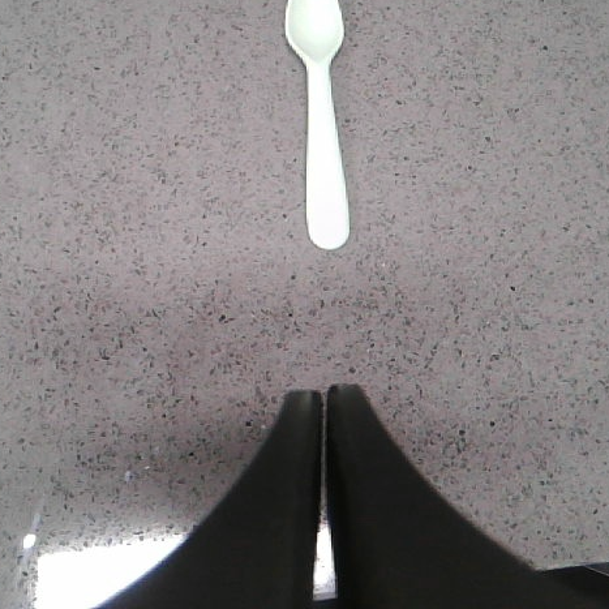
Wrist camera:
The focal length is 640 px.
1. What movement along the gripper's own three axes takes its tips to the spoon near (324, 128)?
right by 0.5cm, then up by 1.6cm, then forward by 24.0cm
